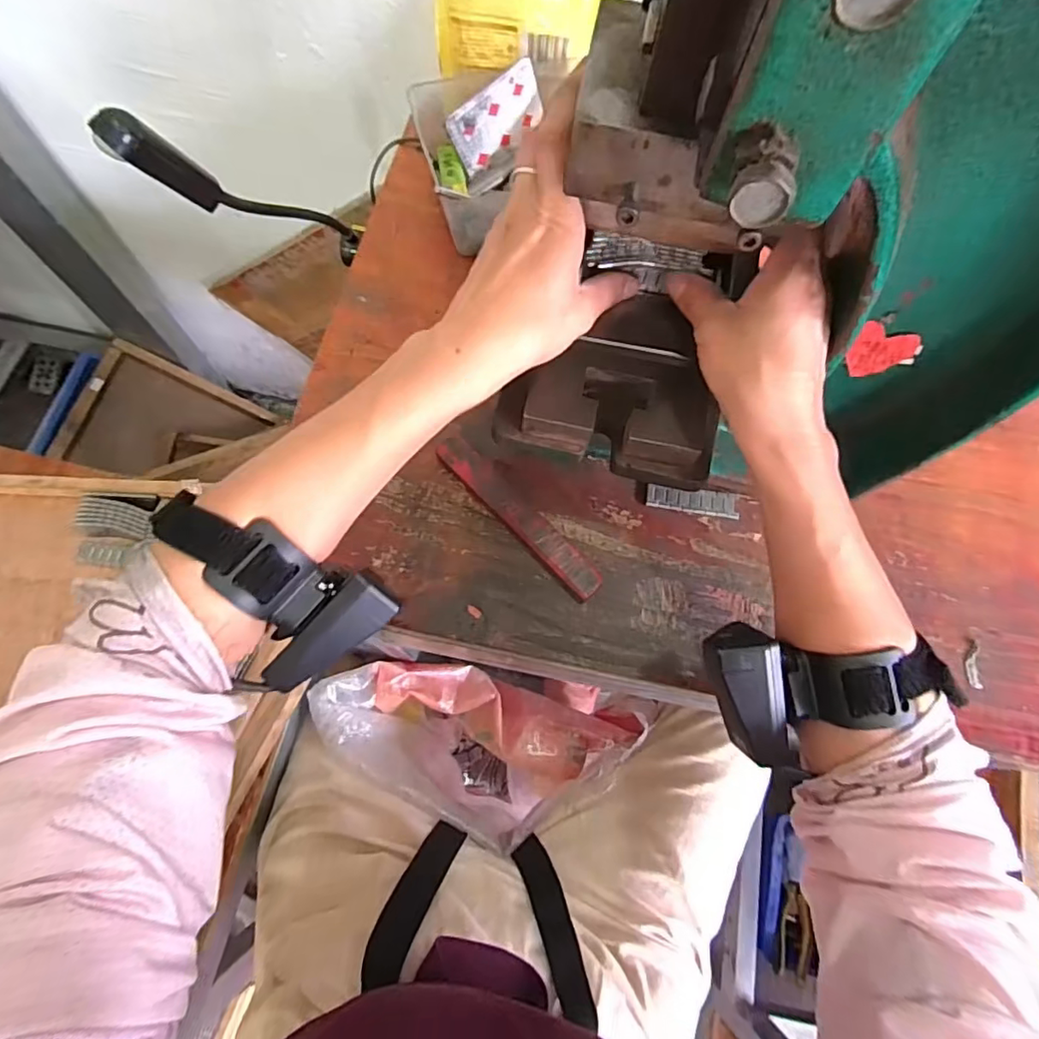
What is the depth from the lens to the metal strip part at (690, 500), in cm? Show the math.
Edge pixels: (643, 496), (738, 506)
Actual span parallel to the image plane ≈ 6.9 cm
Span in pixels = √((738 - 643)² + (506 - 496)²) = 96 px
Focal length ≈ 560 px
Distance from the camera = focal length × actual span / span in pixels = 560 × 6.9 / 96 = 40.2 cm
